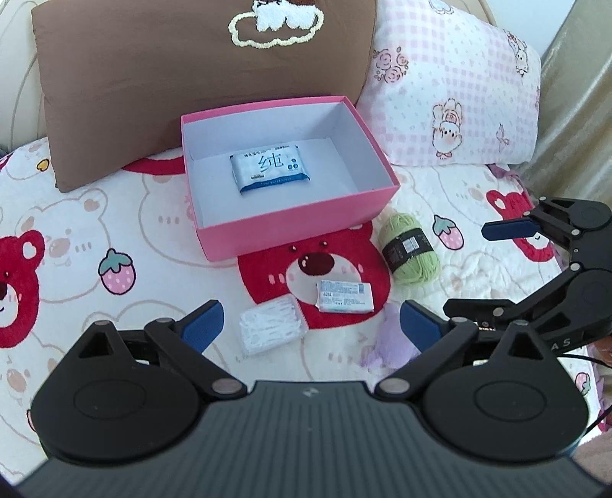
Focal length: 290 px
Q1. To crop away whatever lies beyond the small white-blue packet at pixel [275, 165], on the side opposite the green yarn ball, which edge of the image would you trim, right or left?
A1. left

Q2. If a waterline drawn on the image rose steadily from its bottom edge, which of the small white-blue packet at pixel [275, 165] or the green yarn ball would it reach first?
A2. the green yarn ball

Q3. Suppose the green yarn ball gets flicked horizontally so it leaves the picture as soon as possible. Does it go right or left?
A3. right

